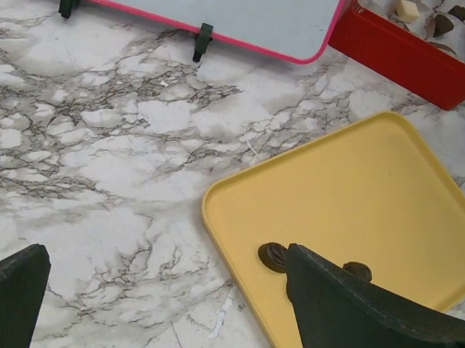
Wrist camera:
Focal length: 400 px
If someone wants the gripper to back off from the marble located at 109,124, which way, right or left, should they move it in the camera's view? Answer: right
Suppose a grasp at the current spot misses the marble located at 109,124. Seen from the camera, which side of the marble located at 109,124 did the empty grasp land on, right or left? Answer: right
